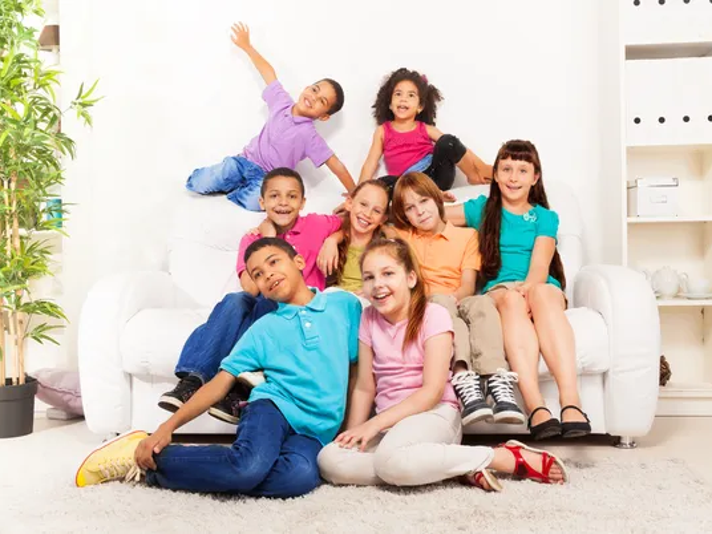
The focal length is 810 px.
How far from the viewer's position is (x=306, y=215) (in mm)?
2890

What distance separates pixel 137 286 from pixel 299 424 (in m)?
0.85

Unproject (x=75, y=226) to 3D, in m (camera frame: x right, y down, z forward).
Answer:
(-1.17, -0.17, 3.38)

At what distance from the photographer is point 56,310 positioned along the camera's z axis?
2.94 metres

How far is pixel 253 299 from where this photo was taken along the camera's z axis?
2.44 meters

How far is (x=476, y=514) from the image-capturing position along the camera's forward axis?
1.77m

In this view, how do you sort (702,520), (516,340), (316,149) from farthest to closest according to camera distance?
(316,149) > (516,340) > (702,520)

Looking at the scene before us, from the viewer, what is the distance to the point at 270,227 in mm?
2826

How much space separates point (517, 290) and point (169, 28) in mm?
1970

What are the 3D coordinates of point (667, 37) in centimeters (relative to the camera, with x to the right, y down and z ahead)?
(116, -86, 306)

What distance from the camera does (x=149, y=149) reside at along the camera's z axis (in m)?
3.50

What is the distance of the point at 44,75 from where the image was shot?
2801mm

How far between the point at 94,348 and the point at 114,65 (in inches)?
59.8

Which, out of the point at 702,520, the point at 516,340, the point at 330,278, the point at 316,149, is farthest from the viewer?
the point at 316,149

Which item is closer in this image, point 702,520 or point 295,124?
point 702,520

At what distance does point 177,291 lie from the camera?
3.00 m

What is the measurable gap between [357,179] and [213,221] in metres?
0.67

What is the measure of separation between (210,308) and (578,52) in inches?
72.6

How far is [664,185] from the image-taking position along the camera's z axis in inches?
121

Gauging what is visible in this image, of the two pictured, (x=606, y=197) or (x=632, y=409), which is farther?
(x=606, y=197)

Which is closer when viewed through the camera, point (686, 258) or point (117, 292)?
point (117, 292)

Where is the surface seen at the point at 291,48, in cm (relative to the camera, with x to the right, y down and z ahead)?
(-27, -93, 345)

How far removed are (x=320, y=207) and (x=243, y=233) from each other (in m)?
0.31
